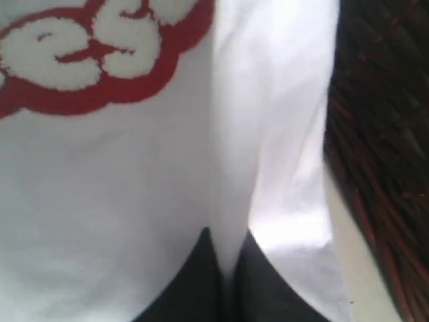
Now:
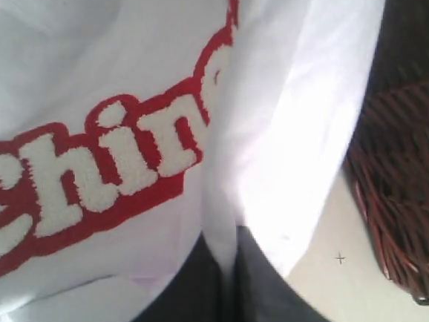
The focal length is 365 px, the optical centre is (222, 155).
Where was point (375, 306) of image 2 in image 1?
out of view
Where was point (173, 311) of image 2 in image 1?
on the gripper
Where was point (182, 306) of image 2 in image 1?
on the gripper
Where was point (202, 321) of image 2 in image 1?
on the gripper
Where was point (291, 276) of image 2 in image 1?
out of view
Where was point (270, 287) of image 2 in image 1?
on the gripper
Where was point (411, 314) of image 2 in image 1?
out of view
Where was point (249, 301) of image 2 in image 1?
on the gripper
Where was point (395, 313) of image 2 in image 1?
out of view
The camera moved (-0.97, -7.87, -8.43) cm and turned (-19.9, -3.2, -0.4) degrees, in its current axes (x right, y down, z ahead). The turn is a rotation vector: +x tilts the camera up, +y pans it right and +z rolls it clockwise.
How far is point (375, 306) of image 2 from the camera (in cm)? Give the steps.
In image 1: out of view, so can't triangulate
Depth ~ 31.2 cm
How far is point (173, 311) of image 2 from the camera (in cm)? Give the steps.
In image 1: it moves with the camera, so can't triangulate
Depth ~ 7.2 cm
